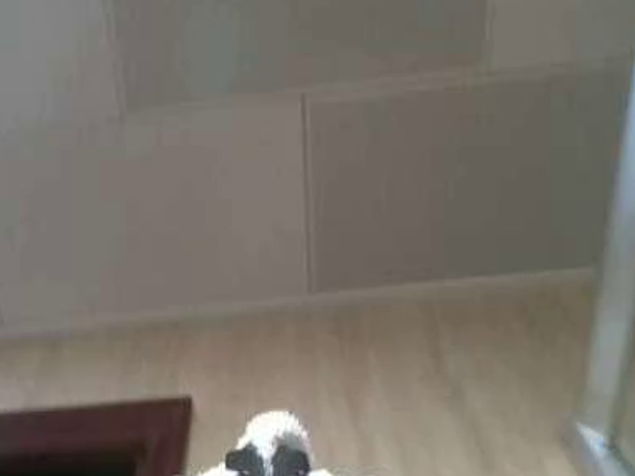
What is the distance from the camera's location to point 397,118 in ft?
3.07

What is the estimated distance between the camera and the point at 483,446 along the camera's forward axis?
74.2cm

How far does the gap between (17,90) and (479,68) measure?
768mm

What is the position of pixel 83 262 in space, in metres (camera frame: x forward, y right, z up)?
(0.947, -0.438, -0.033)

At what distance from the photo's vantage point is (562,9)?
0.92 m

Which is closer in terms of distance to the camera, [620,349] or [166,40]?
[620,349]

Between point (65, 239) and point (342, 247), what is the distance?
510 mm

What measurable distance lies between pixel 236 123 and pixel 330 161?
170 millimetres

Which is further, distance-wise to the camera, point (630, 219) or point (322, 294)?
point (322, 294)

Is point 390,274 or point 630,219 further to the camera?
point 390,274

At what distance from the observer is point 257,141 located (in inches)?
36.20

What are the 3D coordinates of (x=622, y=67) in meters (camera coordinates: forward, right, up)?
(0.939, 0.475, 0.200)

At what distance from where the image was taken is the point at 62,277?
0.95 meters

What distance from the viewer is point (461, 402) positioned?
81.4cm

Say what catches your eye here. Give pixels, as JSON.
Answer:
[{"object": "towel", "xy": [276, 433]}]

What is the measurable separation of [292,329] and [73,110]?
477mm

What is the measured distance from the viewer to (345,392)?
2.733 feet

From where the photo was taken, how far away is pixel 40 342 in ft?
3.15
